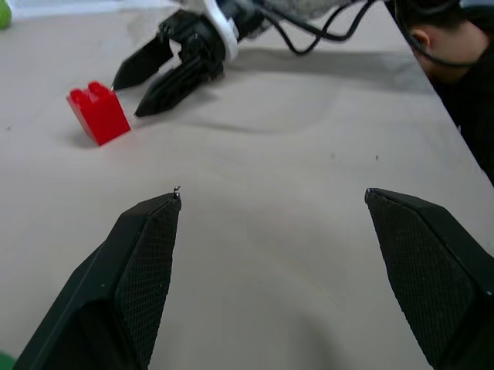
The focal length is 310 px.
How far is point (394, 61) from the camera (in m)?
0.322
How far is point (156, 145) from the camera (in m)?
0.250
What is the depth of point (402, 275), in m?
0.080
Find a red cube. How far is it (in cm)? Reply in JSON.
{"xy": [95, 104], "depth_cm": 23.7}
